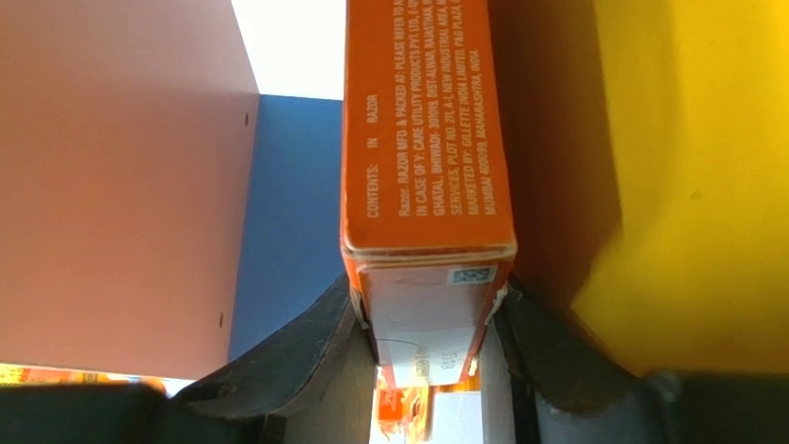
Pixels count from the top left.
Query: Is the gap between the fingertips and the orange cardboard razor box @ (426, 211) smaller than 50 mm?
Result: No
